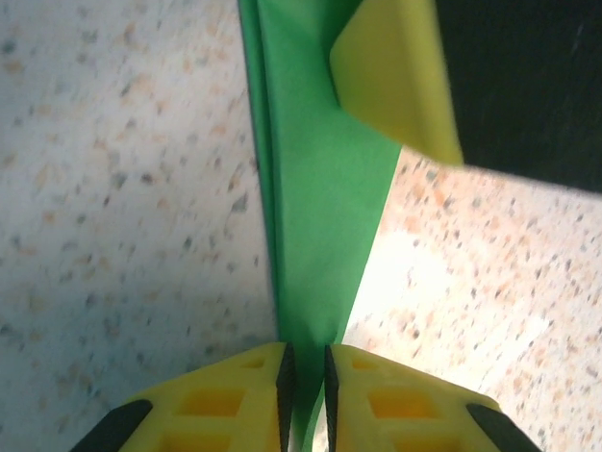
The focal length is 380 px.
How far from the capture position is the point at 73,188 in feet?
0.256

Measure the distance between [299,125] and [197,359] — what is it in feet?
0.198

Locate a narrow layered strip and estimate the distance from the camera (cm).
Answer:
[322, 188], 9.2 cm

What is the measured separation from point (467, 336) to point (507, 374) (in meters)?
0.021

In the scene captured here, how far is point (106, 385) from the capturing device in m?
0.083

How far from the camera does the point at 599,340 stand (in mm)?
127

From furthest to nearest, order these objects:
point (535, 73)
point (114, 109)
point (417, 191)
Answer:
point (417, 191) → point (114, 109) → point (535, 73)

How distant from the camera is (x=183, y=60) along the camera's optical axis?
0.270ft

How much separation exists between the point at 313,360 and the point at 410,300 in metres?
0.032

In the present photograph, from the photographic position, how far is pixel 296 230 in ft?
0.299

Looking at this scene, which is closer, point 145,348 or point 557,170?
point 557,170

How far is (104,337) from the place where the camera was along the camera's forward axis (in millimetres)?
82

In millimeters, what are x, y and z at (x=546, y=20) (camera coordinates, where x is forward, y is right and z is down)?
(47, 31, -26)

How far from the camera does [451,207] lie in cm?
10.5

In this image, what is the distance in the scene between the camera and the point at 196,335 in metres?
0.088

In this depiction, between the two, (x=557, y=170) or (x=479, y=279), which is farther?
(x=479, y=279)

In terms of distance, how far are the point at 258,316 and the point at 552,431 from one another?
111mm

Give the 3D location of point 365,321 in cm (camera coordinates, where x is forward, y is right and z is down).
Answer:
(10.0, 1.7, 2.6)
